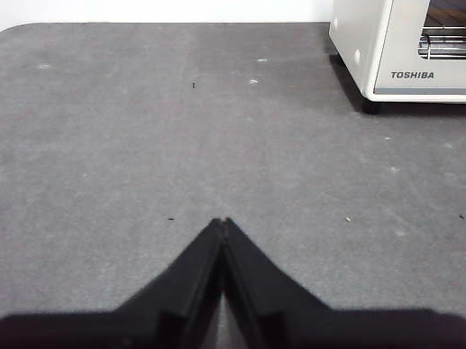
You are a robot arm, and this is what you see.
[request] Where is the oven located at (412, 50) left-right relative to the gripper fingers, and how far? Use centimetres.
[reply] 17.8 centimetres right or so.
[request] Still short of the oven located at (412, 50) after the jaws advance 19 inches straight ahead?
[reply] No.
